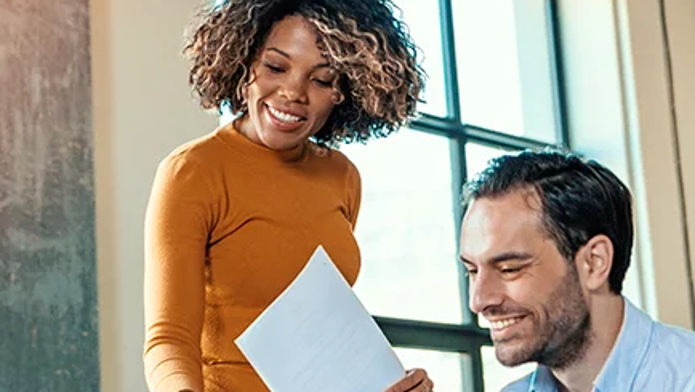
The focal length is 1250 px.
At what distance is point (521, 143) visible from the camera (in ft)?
16.8

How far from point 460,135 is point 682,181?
1084mm

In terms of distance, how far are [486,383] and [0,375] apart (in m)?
2.20

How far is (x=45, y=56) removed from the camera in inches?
123

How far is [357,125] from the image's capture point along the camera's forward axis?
201cm

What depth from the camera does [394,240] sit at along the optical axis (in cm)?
448

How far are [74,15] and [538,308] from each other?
197cm

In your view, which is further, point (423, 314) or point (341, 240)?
point (423, 314)

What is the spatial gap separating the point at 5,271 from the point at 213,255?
1.31 m

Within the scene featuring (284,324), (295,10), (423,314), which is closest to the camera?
(284,324)

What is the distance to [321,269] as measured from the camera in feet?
5.15

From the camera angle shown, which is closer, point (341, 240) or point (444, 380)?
point (341, 240)

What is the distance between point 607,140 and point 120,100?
2525 millimetres

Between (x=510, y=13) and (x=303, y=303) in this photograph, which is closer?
(x=303, y=303)

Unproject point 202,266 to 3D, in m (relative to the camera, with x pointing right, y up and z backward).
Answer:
(-0.20, -0.10, -1.72)

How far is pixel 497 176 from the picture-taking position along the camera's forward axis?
5.50 ft

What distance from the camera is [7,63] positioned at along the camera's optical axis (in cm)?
306

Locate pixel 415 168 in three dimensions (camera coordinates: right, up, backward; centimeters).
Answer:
(24, 10, -456)

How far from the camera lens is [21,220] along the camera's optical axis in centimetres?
300

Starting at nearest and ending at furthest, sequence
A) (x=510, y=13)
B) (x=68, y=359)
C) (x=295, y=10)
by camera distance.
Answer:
(x=295, y=10)
(x=68, y=359)
(x=510, y=13)

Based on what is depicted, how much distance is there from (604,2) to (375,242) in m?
1.61

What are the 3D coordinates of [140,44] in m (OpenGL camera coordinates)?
(-0.57, 0.42, -3.42)

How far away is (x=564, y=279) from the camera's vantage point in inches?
64.0
